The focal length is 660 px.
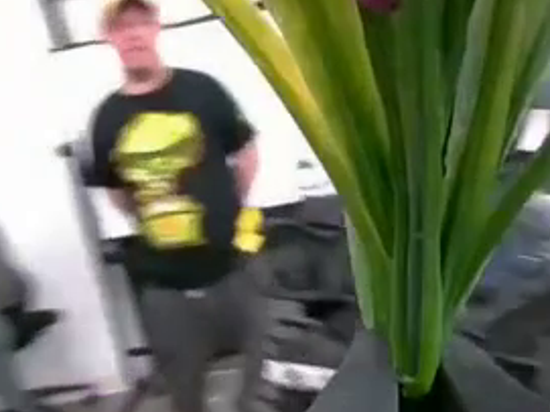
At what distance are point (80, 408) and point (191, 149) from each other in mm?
1993

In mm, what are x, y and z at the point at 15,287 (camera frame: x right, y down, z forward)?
(-1247, 402, 3371)

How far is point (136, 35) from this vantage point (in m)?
1.99

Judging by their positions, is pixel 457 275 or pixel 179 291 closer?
pixel 457 275

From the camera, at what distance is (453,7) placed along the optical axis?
86 mm

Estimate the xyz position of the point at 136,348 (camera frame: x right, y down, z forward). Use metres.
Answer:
(-0.670, 0.707, 3.331)

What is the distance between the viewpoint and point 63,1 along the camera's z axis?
10.916 ft

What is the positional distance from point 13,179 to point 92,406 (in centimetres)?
119.6

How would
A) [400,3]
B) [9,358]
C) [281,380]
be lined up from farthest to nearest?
[9,358] > [281,380] > [400,3]

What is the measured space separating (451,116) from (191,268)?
80.23 inches

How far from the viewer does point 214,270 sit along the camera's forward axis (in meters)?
2.10

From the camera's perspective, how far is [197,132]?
6.728 feet

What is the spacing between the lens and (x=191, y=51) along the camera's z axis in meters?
2.98

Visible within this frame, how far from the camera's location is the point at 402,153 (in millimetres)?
89

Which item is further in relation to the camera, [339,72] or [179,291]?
[179,291]

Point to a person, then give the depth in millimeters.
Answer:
[173,171], 2057 millimeters

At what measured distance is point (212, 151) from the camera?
6.801 feet

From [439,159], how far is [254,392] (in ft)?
0.79
